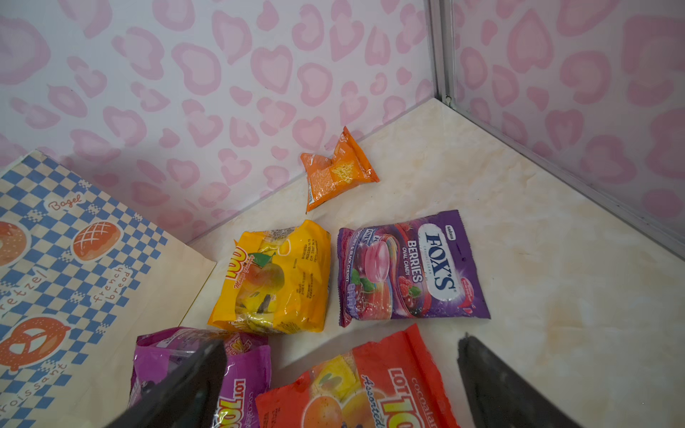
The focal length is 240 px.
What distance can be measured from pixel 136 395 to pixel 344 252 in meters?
0.285

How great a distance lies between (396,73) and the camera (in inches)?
19.14

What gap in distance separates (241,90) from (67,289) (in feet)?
1.203

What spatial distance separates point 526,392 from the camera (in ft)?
0.220

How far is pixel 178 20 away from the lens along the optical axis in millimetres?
352

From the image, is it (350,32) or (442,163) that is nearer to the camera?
(442,163)

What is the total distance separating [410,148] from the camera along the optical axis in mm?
446

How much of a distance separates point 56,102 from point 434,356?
629mm

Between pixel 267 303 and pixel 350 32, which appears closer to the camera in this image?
pixel 267 303

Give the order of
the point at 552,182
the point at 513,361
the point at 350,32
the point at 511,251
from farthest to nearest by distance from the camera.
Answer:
1. the point at 350,32
2. the point at 552,182
3. the point at 511,251
4. the point at 513,361

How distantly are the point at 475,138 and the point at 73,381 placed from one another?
2.158 feet

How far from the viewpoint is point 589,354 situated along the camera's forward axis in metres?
0.210

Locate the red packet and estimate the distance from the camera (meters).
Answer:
(370,389), 0.214 meters

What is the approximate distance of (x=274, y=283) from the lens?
0.308 metres

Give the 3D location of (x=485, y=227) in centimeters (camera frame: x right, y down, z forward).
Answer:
(18.7, 1.4, 31.0)

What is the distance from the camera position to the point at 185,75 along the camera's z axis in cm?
39.4

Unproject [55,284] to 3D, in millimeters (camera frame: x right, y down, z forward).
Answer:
(-356, 80, 299)

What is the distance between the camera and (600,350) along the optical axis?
0.683 feet
